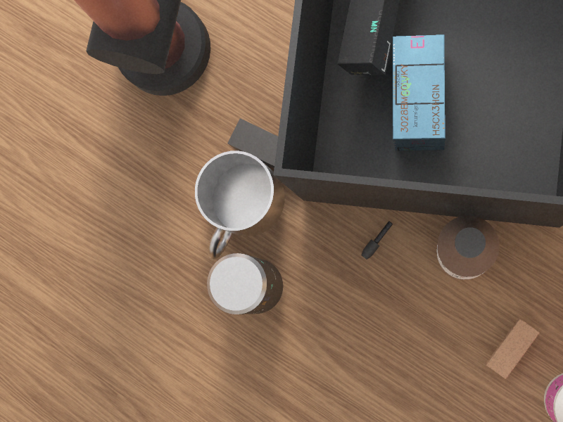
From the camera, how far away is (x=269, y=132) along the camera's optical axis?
110.8 cm

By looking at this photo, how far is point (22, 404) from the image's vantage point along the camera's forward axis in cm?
116.0

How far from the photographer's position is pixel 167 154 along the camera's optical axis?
45.83 inches

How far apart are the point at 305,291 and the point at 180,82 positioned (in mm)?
294

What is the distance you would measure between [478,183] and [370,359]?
243mm

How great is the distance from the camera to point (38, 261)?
1176 mm

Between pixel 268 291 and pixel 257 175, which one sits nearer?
pixel 268 291

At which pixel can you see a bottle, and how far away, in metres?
(467, 247), 0.929 metres

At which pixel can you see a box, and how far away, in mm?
(419, 93), 1041 mm

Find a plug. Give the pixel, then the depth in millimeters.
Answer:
(374, 244), 1099 millimeters

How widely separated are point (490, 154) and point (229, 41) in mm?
349

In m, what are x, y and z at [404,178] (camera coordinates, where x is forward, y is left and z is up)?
(1.111, -0.146, 0.038)

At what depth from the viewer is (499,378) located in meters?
1.07

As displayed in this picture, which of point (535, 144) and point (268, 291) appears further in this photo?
point (535, 144)

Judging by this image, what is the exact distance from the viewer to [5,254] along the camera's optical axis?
1.18 meters

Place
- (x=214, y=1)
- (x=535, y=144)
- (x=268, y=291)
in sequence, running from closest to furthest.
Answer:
(x=268, y=291) → (x=535, y=144) → (x=214, y=1)

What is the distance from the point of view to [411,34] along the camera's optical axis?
1.13 metres

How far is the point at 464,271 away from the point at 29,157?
57.3 cm

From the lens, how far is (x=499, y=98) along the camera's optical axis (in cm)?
110.3

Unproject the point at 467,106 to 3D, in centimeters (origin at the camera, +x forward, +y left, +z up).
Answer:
(110.8, -22.0, 12.4)

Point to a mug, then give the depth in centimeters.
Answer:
(238, 197), 114.0 centimeters
